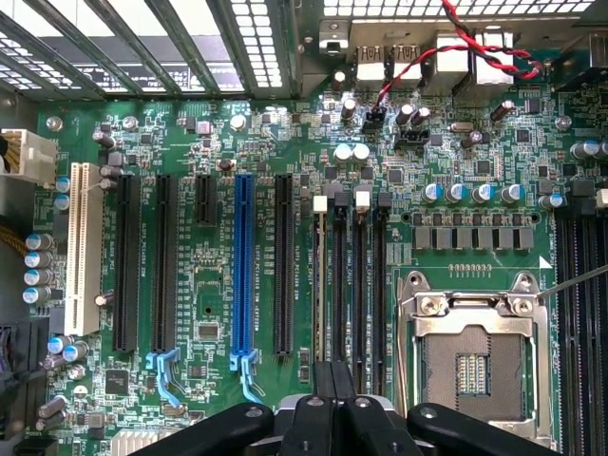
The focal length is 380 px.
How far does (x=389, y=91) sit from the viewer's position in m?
0.199

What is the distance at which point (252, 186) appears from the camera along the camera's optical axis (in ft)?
0.631

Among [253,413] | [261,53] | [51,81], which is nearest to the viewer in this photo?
[253,413]

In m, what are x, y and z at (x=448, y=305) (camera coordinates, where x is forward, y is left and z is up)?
(0.189, -0.074, -0.037)

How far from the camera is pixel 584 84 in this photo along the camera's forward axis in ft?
0.622

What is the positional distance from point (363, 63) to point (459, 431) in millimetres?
164

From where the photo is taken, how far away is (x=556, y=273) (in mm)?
191

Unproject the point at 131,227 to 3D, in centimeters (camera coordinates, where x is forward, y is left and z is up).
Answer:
(19.6, 9.1, 0.3)

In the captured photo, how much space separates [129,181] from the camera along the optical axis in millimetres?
191

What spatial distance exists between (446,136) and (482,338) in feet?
0.348

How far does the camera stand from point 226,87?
0.646 feet

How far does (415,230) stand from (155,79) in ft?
0.526

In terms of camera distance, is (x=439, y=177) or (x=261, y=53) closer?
(x=261, y=53)

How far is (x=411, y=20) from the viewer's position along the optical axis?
0.538 feet

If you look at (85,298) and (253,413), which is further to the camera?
(85,298)

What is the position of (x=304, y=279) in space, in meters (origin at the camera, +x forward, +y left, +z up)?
(0.195, -0.001, -0.025)

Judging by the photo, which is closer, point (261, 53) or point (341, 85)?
point (261, 53)

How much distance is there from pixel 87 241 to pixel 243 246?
3.06 inches

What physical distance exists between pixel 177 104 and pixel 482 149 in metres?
0.165

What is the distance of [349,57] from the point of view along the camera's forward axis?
19.1cm

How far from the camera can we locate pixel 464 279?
0.192 meters

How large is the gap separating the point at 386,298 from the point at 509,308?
0.204ft

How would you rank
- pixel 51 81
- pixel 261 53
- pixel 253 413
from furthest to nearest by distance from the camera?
pixel 51 81
pixel 261 53
pixel 253 413
